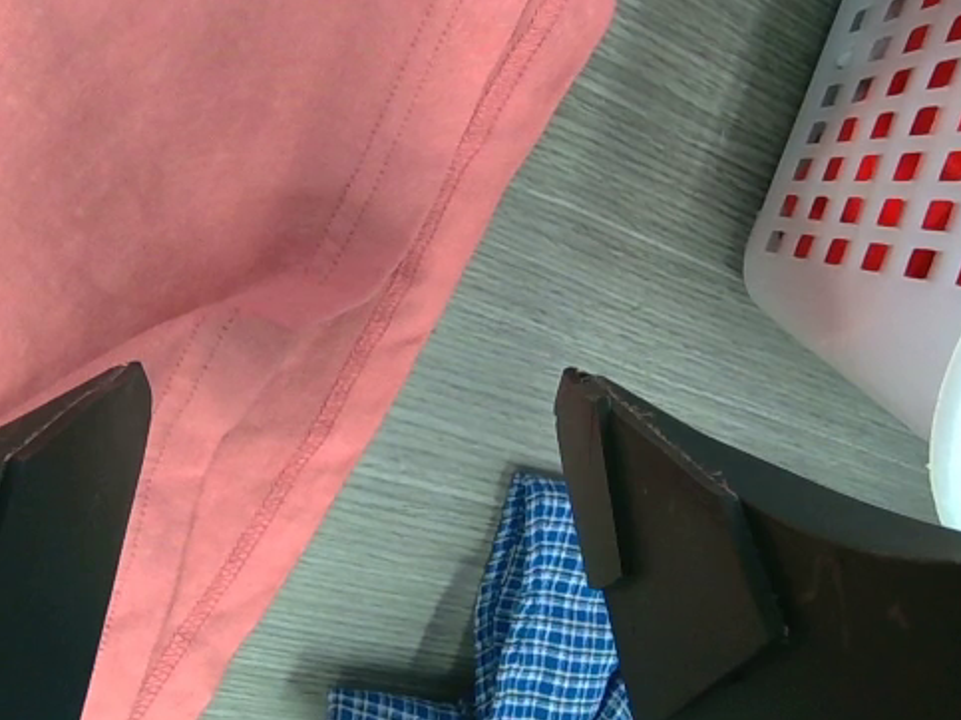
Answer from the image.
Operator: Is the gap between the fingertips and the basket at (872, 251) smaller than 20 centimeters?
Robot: Yes
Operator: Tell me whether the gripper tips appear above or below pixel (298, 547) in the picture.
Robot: Above
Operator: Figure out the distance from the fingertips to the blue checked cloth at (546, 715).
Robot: About 0.13 meters
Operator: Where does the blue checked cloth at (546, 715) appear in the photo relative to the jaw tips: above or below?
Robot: Below
